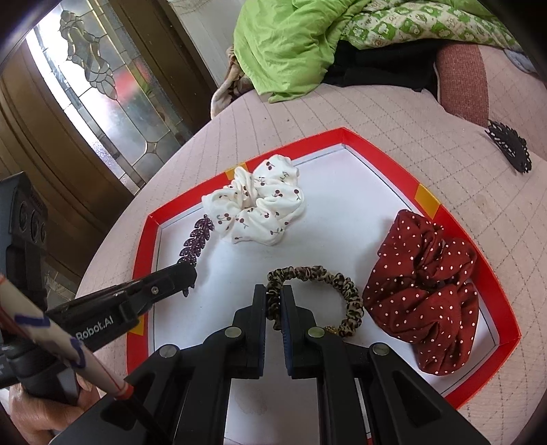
Can you confirm whether the white cherry-print scrunchie @ (260, 205) is narrower than 5.7 inches?
Answer:
Yes.
Which horizontal direction in the frame leads the dark red dotted scrunchie @ (424, 294) to the purple leaf-shaped hair clip?
Answer:
left
To move the white cherry-print scrunchie @ (260, 205) onto the spot where the dark red dotted scrunchie @ (424, 294) is, which way and how far in camera left/right, up/down and forward/back? Use inches. Count right and down and forward as positive.
Answer:
3.4, 2.1, -3.1
From the camera's point of view, does the purple leaf-shaped hair clip need to move closer or farther to get to the dark red dotted scrunchie @ (424, 294)?
Answer:
closer
